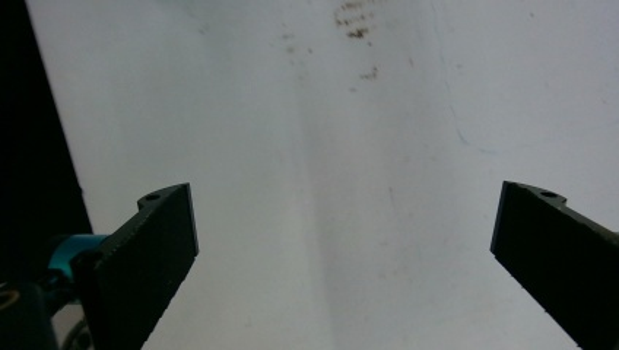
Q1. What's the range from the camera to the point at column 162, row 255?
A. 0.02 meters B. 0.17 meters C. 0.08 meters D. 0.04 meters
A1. C.

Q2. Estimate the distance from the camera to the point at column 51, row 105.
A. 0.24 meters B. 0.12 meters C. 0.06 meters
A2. A.

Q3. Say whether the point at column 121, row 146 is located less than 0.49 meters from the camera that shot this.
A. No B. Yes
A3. B.

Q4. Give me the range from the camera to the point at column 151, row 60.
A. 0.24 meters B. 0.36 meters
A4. A.

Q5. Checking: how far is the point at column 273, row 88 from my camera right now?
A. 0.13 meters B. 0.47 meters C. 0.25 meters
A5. C.

